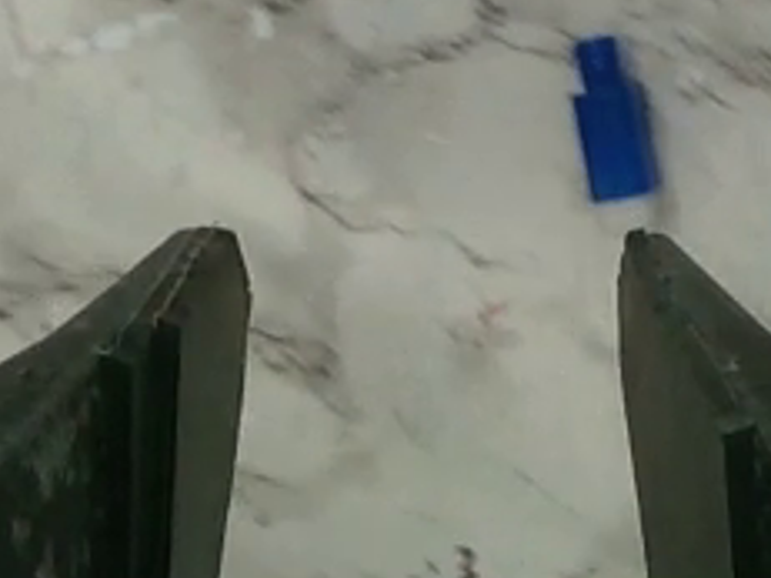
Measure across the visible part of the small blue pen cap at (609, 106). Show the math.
Real size ≈ 3.2 cm
Edges: (599, 40), (625, 198)
Apparent size = √((625 - 599)² + (198 - 40)²) = 160 px
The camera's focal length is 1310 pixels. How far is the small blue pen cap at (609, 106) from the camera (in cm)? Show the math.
Depth = focal length · real size / apparent size = 1310 · 3.2 / 160 = 26.2 cm
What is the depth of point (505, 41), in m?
0.281
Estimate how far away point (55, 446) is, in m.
0.087
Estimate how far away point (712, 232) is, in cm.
26.7
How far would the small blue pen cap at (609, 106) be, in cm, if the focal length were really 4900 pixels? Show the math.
Depth = focal length · real size / apparent size = 4900 · 3.2 / 160 = 98.0 cm
